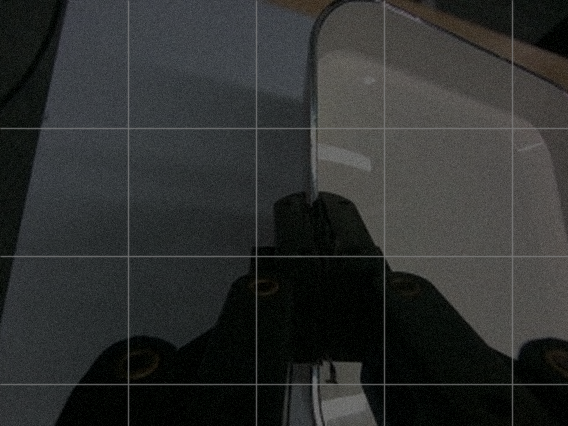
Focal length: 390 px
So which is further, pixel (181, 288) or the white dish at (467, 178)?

white dish at (467, 178)

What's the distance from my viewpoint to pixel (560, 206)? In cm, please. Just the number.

24.0

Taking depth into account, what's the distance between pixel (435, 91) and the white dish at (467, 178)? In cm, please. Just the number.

5.6

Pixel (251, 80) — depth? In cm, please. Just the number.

23.5

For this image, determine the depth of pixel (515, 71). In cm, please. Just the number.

22.8

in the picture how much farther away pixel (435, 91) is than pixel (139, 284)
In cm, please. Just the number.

6.9

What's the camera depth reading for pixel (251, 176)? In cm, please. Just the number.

20.7

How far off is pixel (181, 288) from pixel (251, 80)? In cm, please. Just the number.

13.4

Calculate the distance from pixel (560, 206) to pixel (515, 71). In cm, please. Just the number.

8.7

